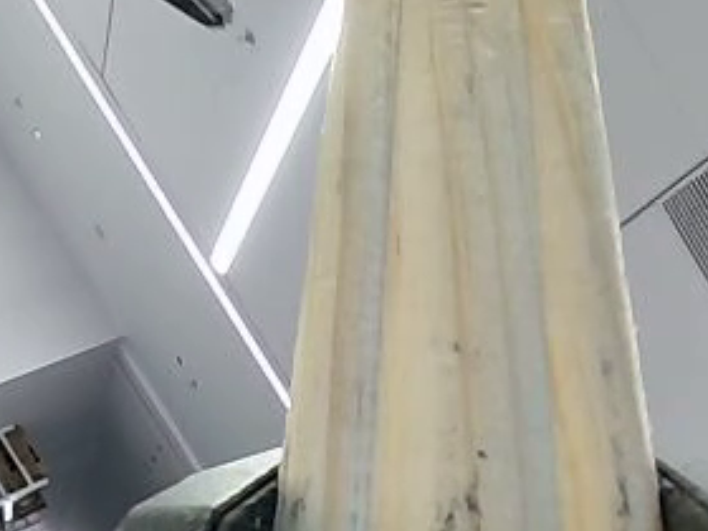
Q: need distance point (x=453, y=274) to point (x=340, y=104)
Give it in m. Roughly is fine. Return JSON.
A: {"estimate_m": 0.03}
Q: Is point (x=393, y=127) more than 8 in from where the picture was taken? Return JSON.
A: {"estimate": false}
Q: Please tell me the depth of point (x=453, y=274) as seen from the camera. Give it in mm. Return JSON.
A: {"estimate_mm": 85}
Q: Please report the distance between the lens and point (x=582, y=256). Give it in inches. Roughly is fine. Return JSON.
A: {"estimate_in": 3}
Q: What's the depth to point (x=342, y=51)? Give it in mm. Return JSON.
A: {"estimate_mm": 114}
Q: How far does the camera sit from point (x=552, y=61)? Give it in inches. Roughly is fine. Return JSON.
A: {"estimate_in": 4}
